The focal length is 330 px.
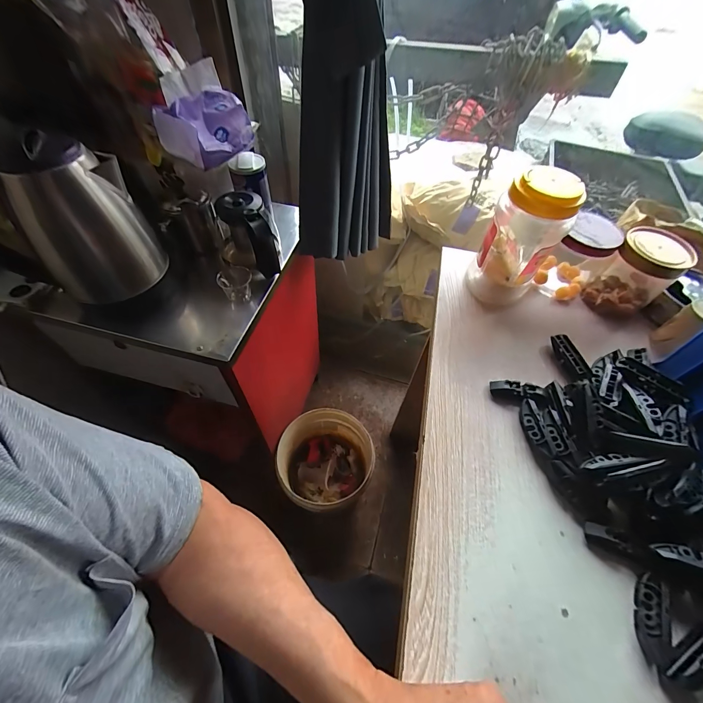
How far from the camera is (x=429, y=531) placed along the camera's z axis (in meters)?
0.33

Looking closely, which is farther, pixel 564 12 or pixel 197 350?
pixel 564 12

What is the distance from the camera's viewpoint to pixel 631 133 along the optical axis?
1281 mm

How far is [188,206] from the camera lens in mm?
554

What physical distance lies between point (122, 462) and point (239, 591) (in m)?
0.14

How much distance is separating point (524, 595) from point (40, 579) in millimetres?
366

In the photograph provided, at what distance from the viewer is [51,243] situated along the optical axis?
41.6cm

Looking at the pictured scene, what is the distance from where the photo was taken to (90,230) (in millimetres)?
430

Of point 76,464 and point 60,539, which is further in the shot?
point 76,464

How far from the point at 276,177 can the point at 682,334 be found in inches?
35.15

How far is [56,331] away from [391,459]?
0.97 m

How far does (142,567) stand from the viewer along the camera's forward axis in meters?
0.28

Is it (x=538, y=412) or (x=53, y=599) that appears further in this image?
(x=538, y=412)

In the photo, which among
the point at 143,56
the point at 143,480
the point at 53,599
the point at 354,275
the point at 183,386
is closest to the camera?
the point at 53,599

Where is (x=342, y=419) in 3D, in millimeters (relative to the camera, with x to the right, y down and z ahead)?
(-25, 201, 959)

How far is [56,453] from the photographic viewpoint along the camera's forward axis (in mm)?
209

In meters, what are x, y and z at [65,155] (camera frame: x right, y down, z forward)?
(-0.329, -0.226, 0.377)

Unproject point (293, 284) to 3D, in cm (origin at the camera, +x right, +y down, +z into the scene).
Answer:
(-12.7, -14.8, 71.5)

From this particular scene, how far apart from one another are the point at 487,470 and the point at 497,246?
29.9 centimetres

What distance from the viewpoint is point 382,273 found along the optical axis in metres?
1.23

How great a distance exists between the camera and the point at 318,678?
222 millimetres

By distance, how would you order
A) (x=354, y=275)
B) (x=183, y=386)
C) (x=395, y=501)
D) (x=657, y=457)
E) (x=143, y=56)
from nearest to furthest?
(x=657, y=457)
(x=143, y=56)
(x=183, y=386)
(x=395, y=501)
(x=354, y=275)

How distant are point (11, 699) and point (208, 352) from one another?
0.39m
